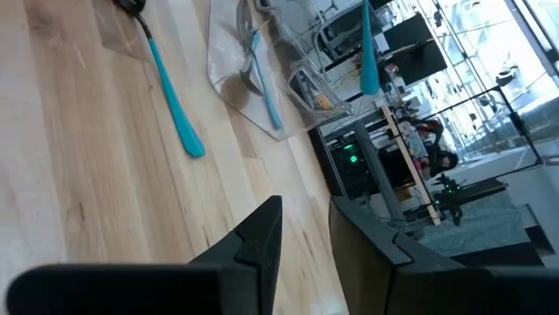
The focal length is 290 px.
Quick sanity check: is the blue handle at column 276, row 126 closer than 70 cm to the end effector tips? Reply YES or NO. YES.
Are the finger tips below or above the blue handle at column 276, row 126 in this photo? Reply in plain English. In the photo, the finger tips are below the blue handle at column 276, row 126.
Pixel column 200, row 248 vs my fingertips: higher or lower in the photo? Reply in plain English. In the photo, pixel column 200, row 248 appears lower than the fingertips.
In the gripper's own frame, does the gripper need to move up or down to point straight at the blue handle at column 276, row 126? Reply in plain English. For pointing at the blue handle at column 276, row 126, the required vertical shift in gripper coordinates is down.
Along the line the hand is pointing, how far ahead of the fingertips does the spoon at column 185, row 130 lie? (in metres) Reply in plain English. Moving straight along its axis, the tool tip reaches the level of the spoon at column 185, row 130 after 0.143 m.
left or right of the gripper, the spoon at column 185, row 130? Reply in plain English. From the hand's current position, the spoon at column 185, row 130 is to the left.
